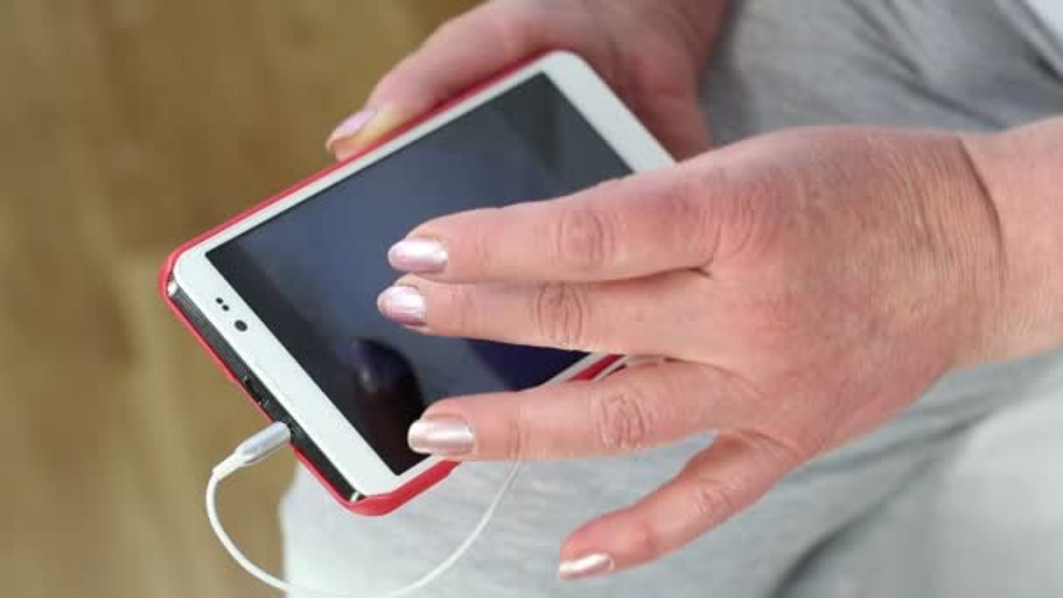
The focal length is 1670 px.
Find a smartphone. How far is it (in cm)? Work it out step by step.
Pixel: (338, 273)
Endpoints: (257, 403), (597, 77)
Size in the image = √((597 - 257)² + (403 - 77)²) = 471 px
Actual size ≈ 12.3 cm
Distance from the camera = focal length · actual size / size in the image = 1670 · 12.3 / 471 = 43.6 cm
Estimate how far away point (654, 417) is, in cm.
39.4
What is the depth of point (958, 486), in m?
0.484
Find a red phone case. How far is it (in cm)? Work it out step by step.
Pixel: (429, 474)
Endpoints: (331, 166), (362, 513)
Size in the image = √((362 - 331)² + (513 - 166)²) = 348 px
Actual size ≈ 8.7 cm
Distance from the camera = focal length · actual size / size in the image = 1670 · 8.7 / 348 = 41.7 cm
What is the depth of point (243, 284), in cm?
42.9
